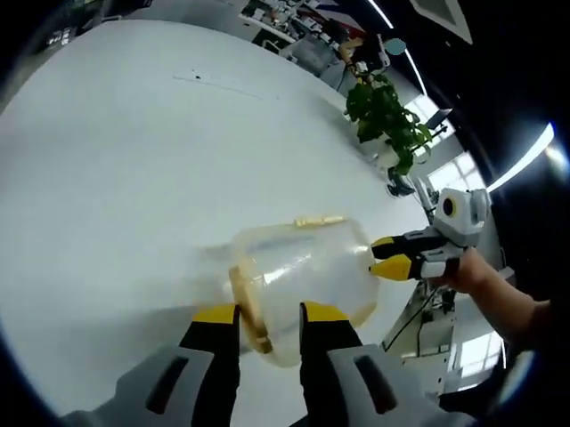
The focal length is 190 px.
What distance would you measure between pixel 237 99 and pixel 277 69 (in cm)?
39.2

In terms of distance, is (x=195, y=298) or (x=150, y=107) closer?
(x=195, y=298)

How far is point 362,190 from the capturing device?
458 millimetres

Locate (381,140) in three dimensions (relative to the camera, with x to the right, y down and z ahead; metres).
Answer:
(0.362, -0.265, 0.559)

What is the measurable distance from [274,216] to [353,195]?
0.806ft

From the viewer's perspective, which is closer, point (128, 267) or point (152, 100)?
point (128, 267)

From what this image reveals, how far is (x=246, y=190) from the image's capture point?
0.236m

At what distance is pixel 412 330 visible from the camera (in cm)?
203.0

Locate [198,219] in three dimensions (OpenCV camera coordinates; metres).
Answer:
(-0.083, 0.004, 0.183)

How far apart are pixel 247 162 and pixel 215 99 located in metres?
0.150

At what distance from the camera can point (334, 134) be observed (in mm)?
514

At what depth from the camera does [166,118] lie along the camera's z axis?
203 mm

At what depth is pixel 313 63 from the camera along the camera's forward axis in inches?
73.50

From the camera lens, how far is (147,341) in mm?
103

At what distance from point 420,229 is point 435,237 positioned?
79.9 centimetres

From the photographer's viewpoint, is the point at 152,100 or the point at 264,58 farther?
the point at 264,58

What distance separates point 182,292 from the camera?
14.4 cm
